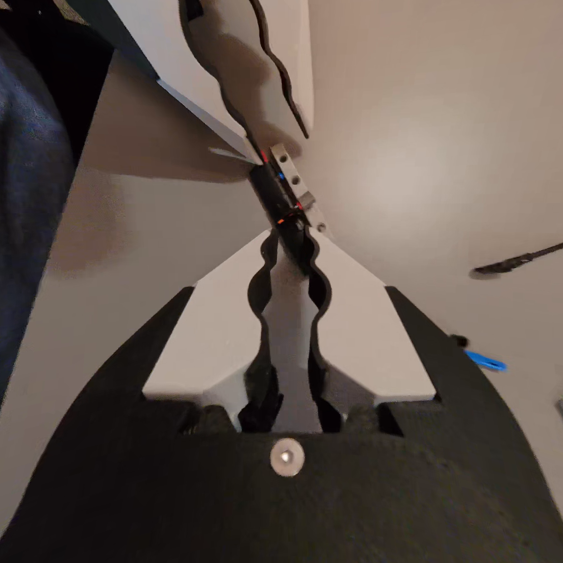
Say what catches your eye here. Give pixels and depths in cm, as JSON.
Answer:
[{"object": "assembly", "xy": [291, 180], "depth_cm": 17.0}]

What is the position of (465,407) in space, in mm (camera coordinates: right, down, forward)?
(39, 26, 62)

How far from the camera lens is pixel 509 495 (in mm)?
50

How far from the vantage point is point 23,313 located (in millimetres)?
187

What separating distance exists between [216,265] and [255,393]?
109 millimetres

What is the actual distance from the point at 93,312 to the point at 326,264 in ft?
0.48

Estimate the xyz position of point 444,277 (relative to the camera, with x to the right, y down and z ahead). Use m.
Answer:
(0.098, -0.004, 0.169)

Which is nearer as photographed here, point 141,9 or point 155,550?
point 155,550

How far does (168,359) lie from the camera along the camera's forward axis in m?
0.07

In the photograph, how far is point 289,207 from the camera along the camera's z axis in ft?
0.54

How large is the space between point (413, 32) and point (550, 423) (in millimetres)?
253

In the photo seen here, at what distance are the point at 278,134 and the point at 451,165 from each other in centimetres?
11.1

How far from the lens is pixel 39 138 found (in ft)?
0.66

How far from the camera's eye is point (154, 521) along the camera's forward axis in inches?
1.81

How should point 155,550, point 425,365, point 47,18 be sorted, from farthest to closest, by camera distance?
point 47,18, point 425,365, point 155,550

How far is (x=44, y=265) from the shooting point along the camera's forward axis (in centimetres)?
19.5

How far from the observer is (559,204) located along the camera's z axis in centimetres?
16.7

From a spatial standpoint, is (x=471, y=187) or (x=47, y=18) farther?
(x=47, y=18)
